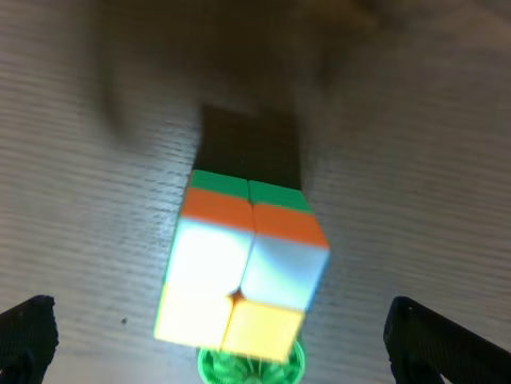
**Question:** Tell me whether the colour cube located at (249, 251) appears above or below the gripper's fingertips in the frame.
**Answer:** above

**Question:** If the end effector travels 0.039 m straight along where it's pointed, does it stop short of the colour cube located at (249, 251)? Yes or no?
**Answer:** no

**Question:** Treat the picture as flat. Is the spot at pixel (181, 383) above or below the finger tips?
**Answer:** below

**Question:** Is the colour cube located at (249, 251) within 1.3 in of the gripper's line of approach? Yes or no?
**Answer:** yes

